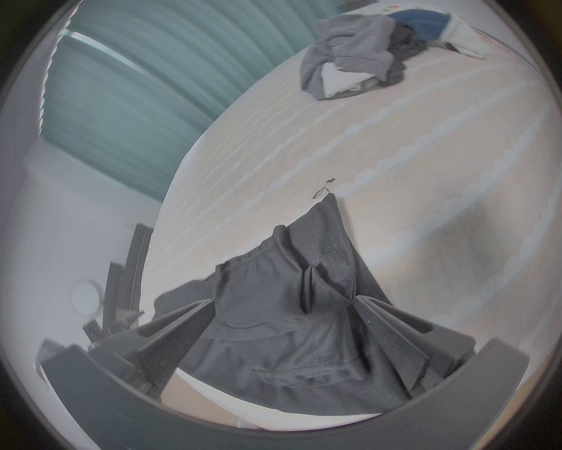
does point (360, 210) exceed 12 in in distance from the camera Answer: no
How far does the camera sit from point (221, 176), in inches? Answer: 15.4 in.
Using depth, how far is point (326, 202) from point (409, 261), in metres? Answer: Around 0.098 m, point to point.
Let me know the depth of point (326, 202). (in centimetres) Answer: Depth: 15.7 cm.
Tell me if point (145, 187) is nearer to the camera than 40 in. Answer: no
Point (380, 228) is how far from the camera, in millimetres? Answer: The depth is 126 mm.
